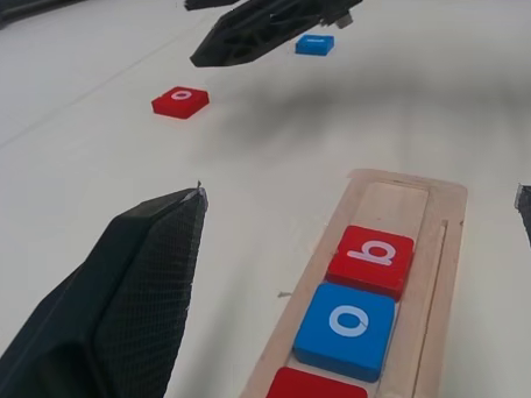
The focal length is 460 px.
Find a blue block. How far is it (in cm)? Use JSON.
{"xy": [342, 336], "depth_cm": 13.3}
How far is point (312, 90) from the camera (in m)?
0.352
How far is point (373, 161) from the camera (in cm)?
26.3
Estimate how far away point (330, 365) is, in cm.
12.9
